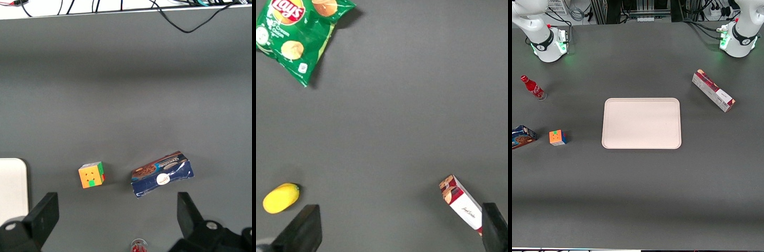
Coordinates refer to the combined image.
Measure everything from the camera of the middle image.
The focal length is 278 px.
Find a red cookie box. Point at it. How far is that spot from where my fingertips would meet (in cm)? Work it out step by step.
Where the fingertips would meet: at (398, 204), depth ~ 16.3 cm
Red cookie box: at (462, 203), depth ~ 56.3 cm
Forward = object depth - fingertip depth = 56.3 - 16.3 = 40.0 cm
Right of the fingertips ~ 10.0 cm
Down from the fingertips ~ 12.5 cm
Distance = sqrt(forward**2 + right**2 + down**2) = sqrt(40.0**2 + 10.0**2 + 12.5**2) = 43.1 cm
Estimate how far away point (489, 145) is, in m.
0.62
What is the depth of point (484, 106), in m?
0.61
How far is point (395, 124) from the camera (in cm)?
61.3
